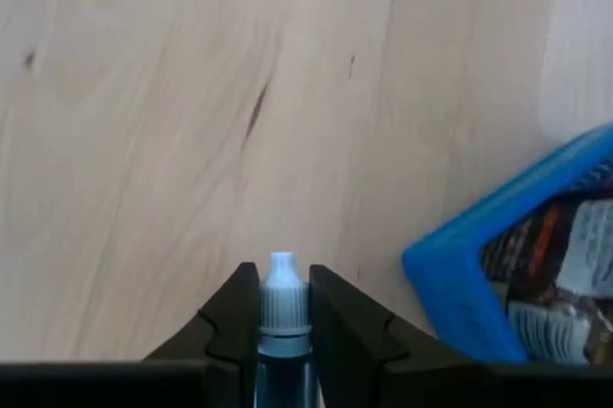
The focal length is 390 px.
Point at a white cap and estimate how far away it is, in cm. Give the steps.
Pixel: (284, 328)
Opposite edges: (285, 252), (285, 356)
Size in the image = 356 - 252 = 104 px
Actual size ≈ 2.6 cm
Distance = focal length × actual size / size in the image = 390 × 2.6 / 104 = 9.8 cm
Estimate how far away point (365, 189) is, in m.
0.176
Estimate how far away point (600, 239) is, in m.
0.131
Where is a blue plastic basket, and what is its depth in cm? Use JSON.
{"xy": [440, 260], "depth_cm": 13.8}
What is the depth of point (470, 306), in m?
0.131
